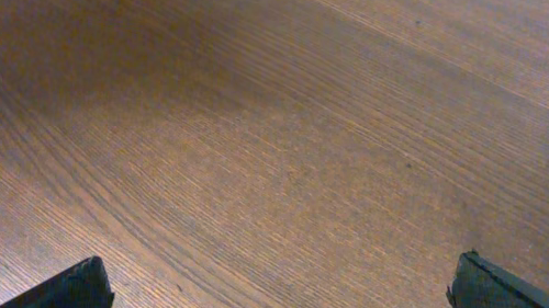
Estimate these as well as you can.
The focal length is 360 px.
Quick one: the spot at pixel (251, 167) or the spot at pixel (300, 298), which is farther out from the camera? the spot at pixel (251, 167)
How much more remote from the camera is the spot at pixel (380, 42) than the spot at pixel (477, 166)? ~5.2cm
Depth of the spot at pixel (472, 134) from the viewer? ~29.1cm
